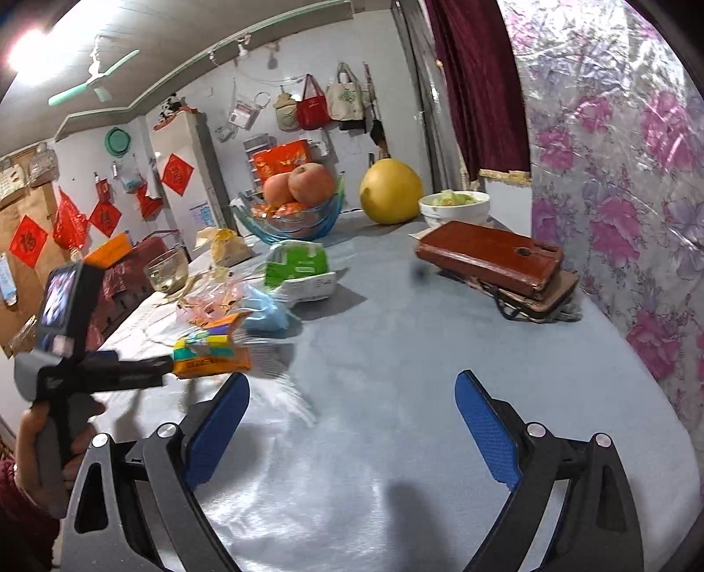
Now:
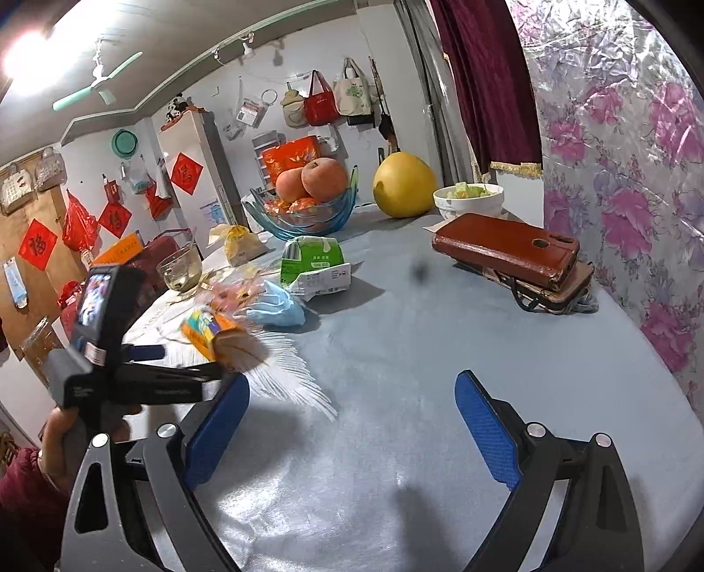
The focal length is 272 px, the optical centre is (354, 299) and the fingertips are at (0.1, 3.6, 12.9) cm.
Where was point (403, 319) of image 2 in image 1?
[385, 326]
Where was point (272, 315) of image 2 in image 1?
[255, 320]
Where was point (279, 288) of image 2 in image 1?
[262, 294]
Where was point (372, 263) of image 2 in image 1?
[356, 269]
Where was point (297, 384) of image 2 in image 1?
[277, 389]
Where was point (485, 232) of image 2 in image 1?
[469, 240]
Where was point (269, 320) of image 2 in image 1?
[252, 325]
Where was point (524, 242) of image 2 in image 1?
[508, 251]
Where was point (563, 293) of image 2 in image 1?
[546, 302]
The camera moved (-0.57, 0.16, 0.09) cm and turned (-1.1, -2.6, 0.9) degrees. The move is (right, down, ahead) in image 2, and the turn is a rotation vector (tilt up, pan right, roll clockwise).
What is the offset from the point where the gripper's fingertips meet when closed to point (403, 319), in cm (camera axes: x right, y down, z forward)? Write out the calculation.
In image 1: (385, 326)
Lens distortion: small
Without the rotation = (385, 326) rotated by (1.1, 2.6, -0.9) degrees = (398, 320)
Parallax in x = 398 − 403 = -5 px, too small to triangulate
Depth ≈ 24.7 cm
Right of the camera ≈ 4.6 cm
Down from the camera ≈ 1.8 cm
From the fingertips = (right, down, depth) − fingertips = (4.6, 1.8, 24.7) − (0.1, 3.6, 12.9) = (4.5, -1.8, 11.8) cm
Between the fingers? no
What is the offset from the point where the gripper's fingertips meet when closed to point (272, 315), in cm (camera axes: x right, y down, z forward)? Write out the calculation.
In image 1: (255, 320)
Lens distortion: small
Without the rotation = (255, 320) rotated by (1.1, 2.6, -0.9) degrees = (269, 316)
Parallax in x = 269 − 272 = -3 px, too small to triangulate
Depth ≈ 26.4 cm
Right of the camera ≈ -8.2 cm
Down from the camera ≈ 1.5 cm
From the fingertips = (right, down, depth) − fingertips = (-8.2, 1.5, 26.4) − (0.1, 3.6, 12.9) = (-8.3, -2.1, 13.5) cm
Between the fingers? no
